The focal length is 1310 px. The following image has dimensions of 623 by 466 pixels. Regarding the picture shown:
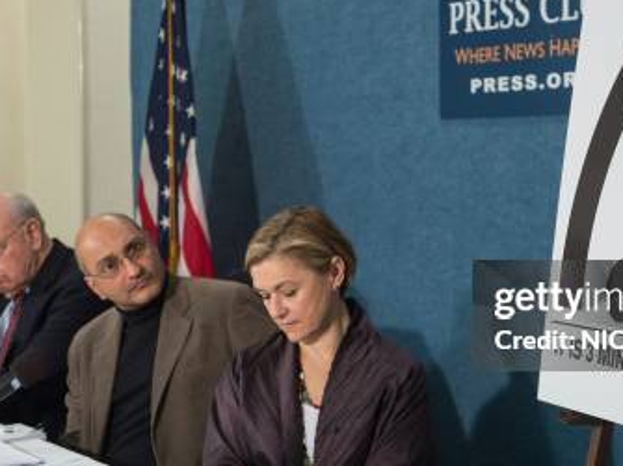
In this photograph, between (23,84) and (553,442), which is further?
(23,84)

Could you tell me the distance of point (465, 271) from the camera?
3.93m

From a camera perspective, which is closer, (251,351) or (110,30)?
(251,351)

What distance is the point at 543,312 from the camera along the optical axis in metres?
3.69

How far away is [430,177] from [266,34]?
1128 mm

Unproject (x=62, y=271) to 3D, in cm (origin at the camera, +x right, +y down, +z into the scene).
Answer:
(-76, 12, 402)

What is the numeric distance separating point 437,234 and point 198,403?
0.98 metres

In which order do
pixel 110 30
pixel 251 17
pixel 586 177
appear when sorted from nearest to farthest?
pixel 586 177
pixel 251 17
pixel 110 30

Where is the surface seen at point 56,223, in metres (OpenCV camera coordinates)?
(-1.22, -0.05, 6.33)

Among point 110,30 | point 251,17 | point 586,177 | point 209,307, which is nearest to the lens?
point 586,177

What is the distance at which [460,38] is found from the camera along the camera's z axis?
391 cm

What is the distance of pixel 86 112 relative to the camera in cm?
598

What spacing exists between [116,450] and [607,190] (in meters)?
1.56

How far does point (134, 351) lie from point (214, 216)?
175 cm

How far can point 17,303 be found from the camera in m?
4.04

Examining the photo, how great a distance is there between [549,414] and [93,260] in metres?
1.32

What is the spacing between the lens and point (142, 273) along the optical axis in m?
3.50

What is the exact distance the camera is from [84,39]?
19.5 feet

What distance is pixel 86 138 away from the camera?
6014 mm

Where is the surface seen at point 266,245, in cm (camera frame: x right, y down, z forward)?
(-10, 3, 289)

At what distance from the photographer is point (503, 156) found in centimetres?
377

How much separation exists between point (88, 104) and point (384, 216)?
2.16 meters

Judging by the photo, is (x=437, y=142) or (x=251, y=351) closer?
(x=251, y=351)
